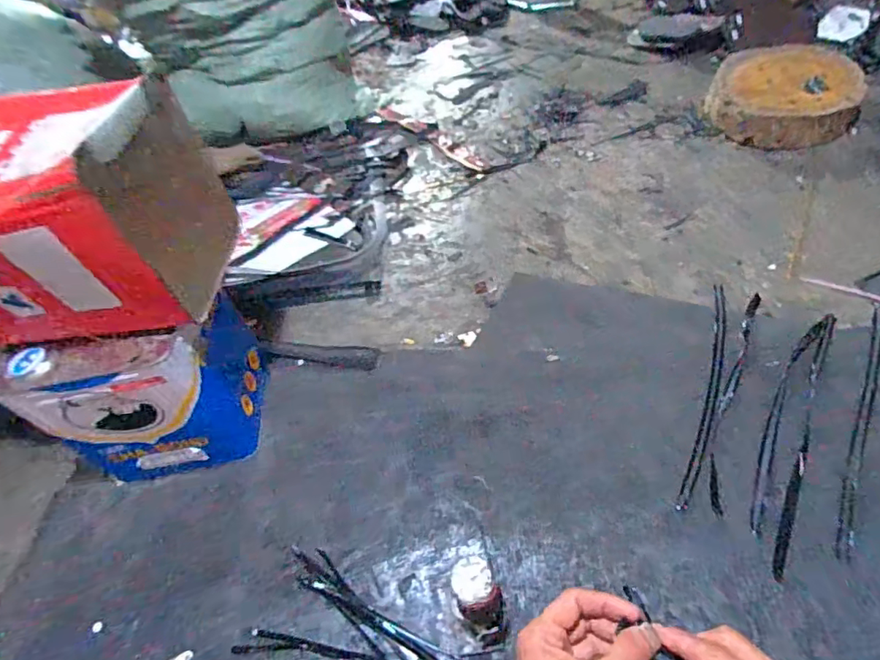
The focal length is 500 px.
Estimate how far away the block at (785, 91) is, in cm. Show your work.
Edge pixels: (704, 98), (865, 98)
True size ≈ 39.7 cm
Size in the image = 865 - 704 = 161 px
Depth = focal length * true size / size in the image = 500 * 39.7 / 161 = 123.3 cm
